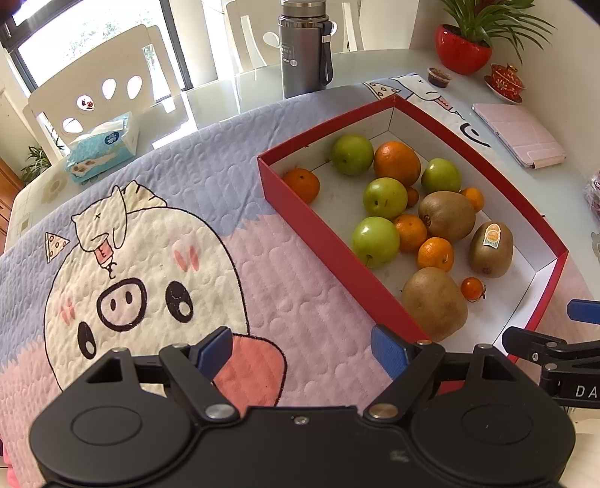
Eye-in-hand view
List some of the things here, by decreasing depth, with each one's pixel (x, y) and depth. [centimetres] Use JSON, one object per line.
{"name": "red plant pot", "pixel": [462, 56], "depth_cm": 45.3}
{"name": "blue tissue pack", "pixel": [114, 142], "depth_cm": 34.4}
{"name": "grey thermos bottle", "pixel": [306, 30], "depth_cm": 29.6}
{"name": "orange fruit", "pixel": [413, 195], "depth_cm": 29.1}
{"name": "green apple", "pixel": [352, 155], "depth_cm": 28.7}
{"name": "orange fruit", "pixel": [304, 183], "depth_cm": 28.2}
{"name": "green apple", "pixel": [440, 174], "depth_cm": 27.6}
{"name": "orange fruit", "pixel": [396, 160], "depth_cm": 27.6}
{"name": "orange fruit", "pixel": [476, 198], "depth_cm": 27.2}
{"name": "green apple", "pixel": [386, 198], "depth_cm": 26.5}
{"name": "orange fruit", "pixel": [412, 232], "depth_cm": 25.9}
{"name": "brown kiwi", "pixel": [449, 216], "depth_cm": 25.1}
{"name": "green apple", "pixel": [375, 242], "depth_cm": 24.5}
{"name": "orange fruit", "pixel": [472, 288], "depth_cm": 24.4}
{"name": "orange fruit", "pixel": [435, 252], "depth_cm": 24.4}
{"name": "brown kiwi", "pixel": [488, 261], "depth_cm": 23.5}
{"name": "brown kiwi", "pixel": [434, 301], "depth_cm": 20.9}

